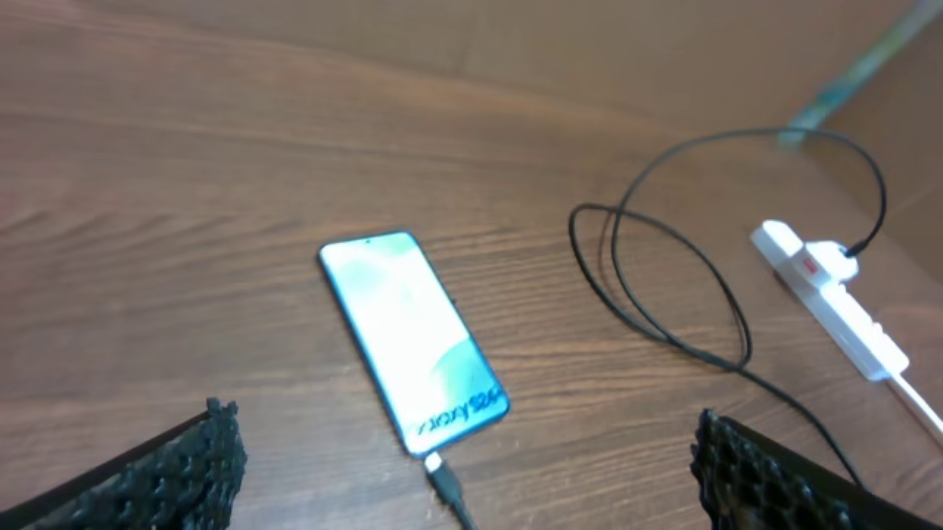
Prompt: What forward distance along the gripper's pointing direction separates the fingertips from the phone seen at [436, 382], in m? Digits only.
Response: 0.166

Prompt: Looking at the image, how far left or right of the fingertips is the phone seen at [436, 382], in m? Digits only. Use signs: + is left.
Response: 0.022

